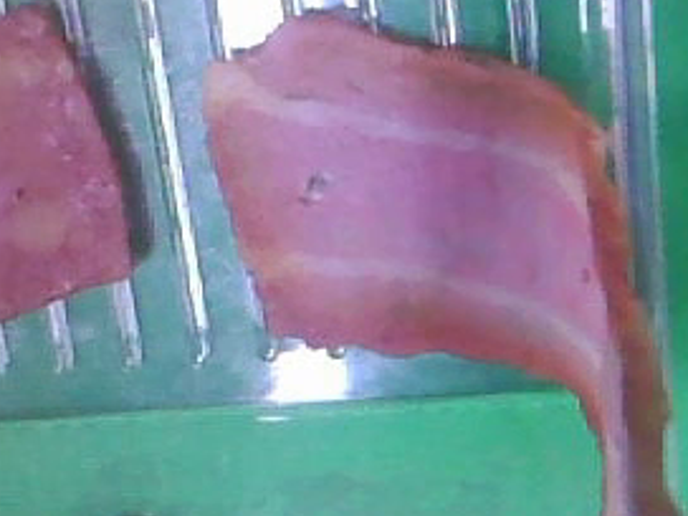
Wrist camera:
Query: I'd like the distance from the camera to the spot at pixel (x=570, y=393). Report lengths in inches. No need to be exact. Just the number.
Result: 8
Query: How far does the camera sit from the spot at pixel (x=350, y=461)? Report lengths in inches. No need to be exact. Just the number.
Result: 8
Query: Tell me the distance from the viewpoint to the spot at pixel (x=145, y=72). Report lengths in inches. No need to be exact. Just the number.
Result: 8
